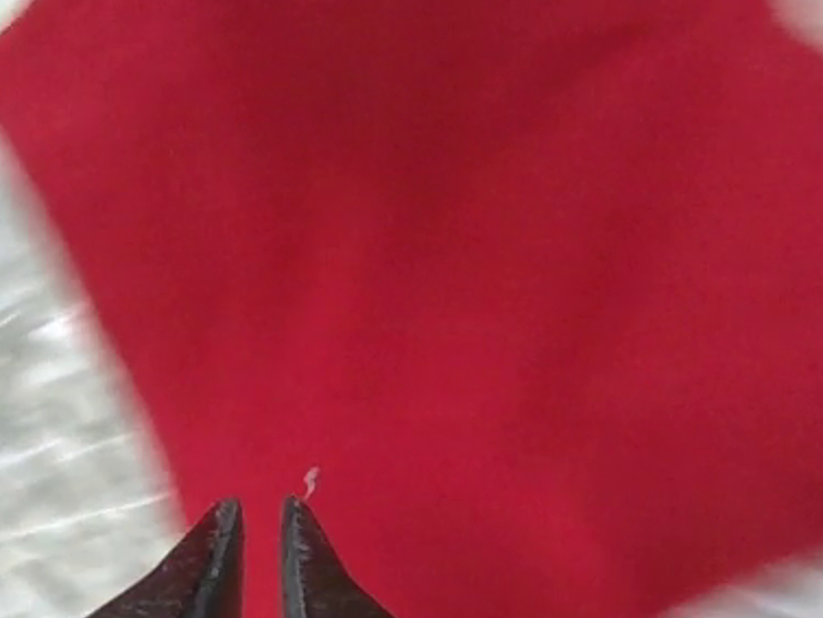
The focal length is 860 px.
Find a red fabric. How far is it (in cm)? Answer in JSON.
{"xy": [463, 206], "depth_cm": 22.8}
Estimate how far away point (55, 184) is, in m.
0.29
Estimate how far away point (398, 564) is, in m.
0.25
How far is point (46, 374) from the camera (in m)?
0.31
